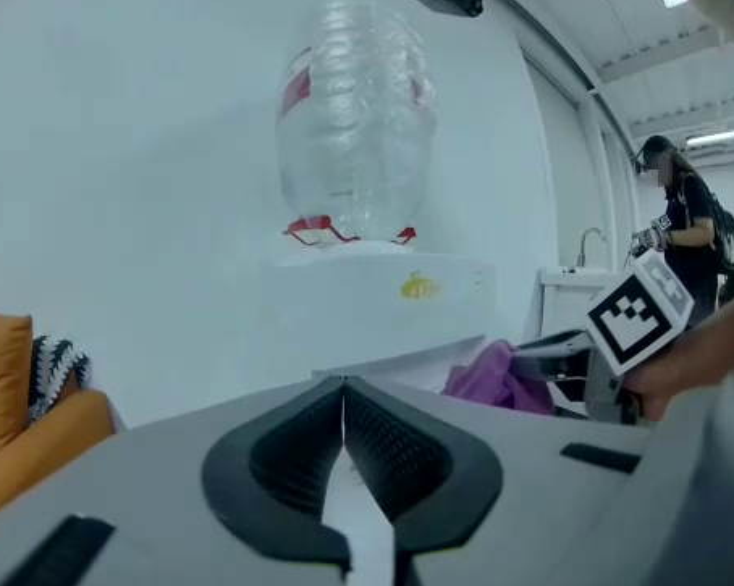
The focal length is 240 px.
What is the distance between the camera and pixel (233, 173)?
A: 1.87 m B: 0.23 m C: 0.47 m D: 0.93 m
C
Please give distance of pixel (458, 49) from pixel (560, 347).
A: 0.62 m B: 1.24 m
B
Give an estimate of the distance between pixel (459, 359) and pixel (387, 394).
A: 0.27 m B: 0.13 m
A
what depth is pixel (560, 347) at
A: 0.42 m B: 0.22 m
B
